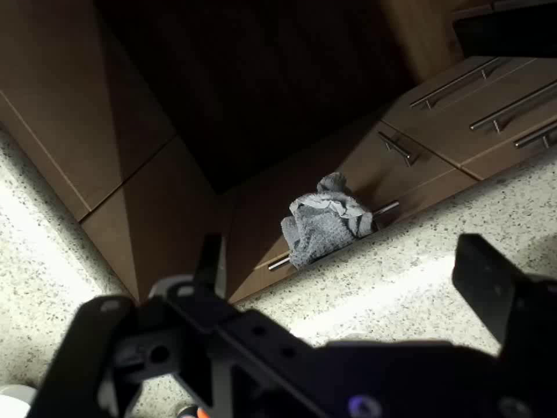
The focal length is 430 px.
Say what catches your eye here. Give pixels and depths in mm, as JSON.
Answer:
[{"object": "gray towel", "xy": [324, 229], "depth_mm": 586}]

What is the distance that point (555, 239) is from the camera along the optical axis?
1.672ft

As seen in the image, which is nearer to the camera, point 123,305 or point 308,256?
point 123,305

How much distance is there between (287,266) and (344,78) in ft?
2.60

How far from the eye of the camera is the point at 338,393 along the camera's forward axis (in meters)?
0.07

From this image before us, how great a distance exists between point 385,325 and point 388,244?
0.11 meters

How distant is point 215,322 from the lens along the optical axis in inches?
3.77

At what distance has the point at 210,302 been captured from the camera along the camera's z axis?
112 mm

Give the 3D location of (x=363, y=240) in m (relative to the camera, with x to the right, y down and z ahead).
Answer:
(0.104, 0.039, 0.527)

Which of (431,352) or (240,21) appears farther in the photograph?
(240,21)

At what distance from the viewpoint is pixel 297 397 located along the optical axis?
7.4 centimetres

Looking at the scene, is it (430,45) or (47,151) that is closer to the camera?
(47,151)

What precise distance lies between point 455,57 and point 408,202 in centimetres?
80.1

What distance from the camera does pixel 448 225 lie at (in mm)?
500

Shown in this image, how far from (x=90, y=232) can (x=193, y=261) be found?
0.31 m

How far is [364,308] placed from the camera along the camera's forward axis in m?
0.54

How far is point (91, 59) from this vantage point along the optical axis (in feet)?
2.89

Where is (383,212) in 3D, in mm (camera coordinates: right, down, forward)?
(142, 4, 581)
